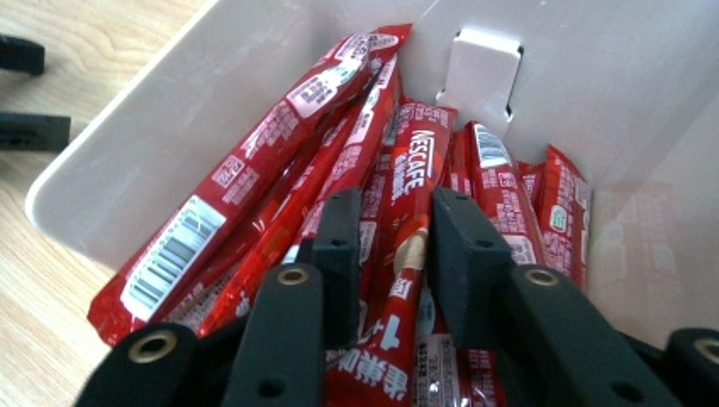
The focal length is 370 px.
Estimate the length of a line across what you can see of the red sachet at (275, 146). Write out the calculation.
Actual size ≈ 13.8 cm
Edge pixels: (102, 336), (383, 28)
Apparent size = √((383 - 102)² + (336 - 28)²) = 417 px
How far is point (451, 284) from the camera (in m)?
0.081
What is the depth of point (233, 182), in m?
0.110
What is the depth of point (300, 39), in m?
0.139
